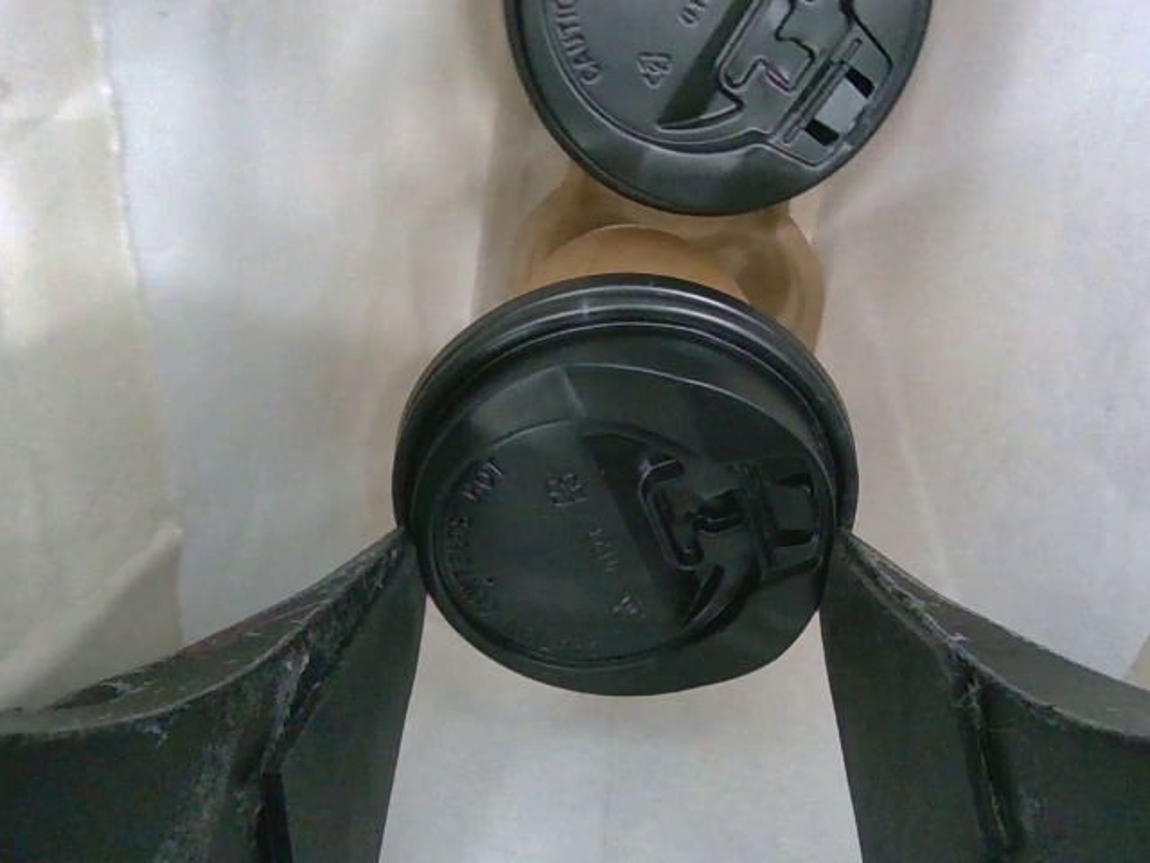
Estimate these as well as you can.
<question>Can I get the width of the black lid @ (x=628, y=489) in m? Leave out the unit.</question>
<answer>0.082</answer>
